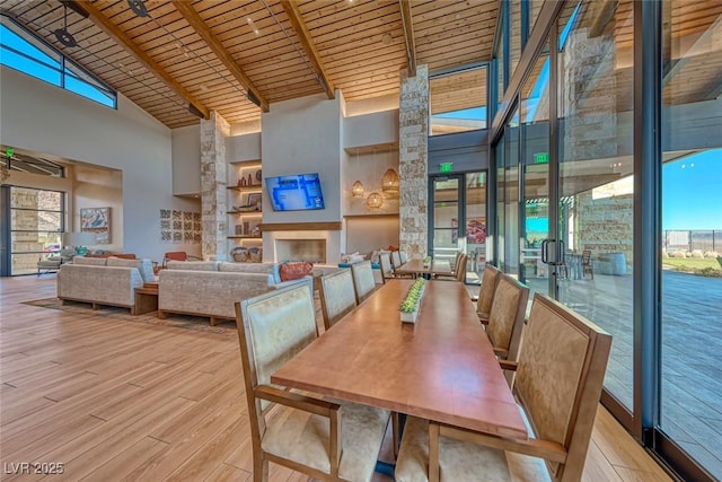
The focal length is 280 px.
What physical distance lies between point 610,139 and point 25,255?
12.6 meters

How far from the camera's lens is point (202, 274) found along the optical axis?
3.46 meters

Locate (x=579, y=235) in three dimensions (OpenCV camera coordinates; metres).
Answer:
(1.73, -0.04, 2.18)

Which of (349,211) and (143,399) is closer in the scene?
(143,399)

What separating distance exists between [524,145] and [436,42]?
3.42 m

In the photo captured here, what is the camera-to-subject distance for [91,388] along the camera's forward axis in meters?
2.04

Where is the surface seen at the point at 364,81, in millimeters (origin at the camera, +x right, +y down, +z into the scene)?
(94, -3768, 6523)

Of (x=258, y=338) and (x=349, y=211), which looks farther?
(x=349, y=211)

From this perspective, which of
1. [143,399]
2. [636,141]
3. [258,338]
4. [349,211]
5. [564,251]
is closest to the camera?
[258,338]

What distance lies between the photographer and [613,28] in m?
1.89

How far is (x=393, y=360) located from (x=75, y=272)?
5587 mm

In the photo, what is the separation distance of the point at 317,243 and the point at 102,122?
21.5 ft

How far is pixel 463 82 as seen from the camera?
6.11 m

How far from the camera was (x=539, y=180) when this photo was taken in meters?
3.00

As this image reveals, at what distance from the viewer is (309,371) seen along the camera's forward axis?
34.6 inches

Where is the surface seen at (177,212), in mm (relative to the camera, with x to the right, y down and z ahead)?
(-6147, -946, 9234)

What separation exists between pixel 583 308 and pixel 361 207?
553 centimetres

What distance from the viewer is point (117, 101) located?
25.7ft

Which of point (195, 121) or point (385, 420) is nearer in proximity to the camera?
point (385, 420)

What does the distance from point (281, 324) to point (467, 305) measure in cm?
113

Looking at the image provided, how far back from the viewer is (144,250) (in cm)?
821

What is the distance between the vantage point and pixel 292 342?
49.2 inches

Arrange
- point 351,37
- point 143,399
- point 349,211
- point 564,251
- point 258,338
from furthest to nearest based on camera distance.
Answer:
point 349,211
point 351,37
point 564,251
point 143,399
point 258,338
